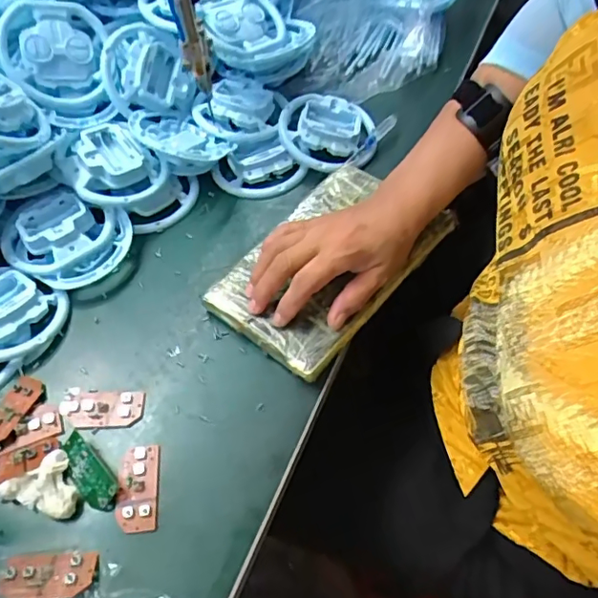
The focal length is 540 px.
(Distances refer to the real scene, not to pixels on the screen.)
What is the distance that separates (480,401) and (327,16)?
1.696ft

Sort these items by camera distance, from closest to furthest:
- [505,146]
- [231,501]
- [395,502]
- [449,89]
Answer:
[505,146]
[231,501]
[395,502]
[449,89]

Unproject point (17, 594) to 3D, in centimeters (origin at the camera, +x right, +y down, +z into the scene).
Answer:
(-18.4, 19.3, 35.7)

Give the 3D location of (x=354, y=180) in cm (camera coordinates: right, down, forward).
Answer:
(5.5, -11.6, 53.2)

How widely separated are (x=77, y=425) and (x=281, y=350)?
170mm

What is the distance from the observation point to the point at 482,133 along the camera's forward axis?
43.6 cm

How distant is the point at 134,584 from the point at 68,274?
0.878 feet

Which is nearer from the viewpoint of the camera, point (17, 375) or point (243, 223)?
point (17, 375)

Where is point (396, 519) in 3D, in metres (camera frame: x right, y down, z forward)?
(0.087, 0.196, 0.485)

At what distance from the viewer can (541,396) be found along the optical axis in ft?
0.791

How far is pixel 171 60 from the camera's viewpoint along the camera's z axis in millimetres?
572

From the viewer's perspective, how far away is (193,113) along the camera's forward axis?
0.578m

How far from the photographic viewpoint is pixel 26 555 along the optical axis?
37.3 cm

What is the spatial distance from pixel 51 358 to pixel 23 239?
0.117 m

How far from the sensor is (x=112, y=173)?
50.8cm

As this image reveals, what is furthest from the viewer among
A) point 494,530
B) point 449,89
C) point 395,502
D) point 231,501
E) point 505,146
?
point 449,89

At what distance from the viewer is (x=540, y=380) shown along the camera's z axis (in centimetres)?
24.3

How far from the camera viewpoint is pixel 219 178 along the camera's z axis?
1.863 feet

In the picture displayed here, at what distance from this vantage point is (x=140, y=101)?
552 mm

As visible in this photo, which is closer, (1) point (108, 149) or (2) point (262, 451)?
(2) point (262, 451)

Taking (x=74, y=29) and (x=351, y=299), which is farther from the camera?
(x=74, y=29)

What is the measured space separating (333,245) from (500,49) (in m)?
0.218

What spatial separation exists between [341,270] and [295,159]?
0.644ft
